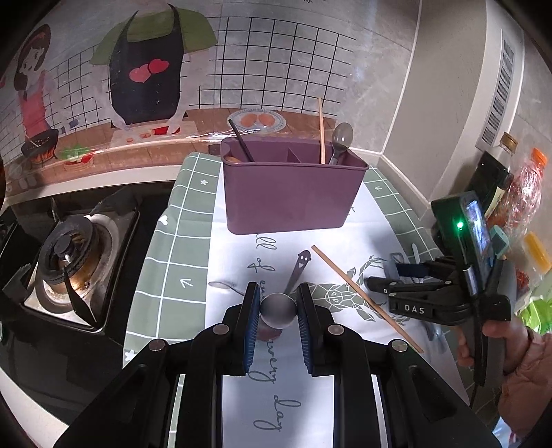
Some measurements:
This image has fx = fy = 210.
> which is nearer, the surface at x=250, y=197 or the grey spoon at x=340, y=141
the surface at x=250, y=197
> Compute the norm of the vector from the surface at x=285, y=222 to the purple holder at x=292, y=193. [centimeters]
~4.8cm
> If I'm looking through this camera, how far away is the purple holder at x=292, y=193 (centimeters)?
~25.2cm
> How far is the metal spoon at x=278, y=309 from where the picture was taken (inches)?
~4.7in
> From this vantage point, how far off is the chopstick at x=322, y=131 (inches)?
~11.3in
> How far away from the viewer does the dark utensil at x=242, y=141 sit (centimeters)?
~26.2cm
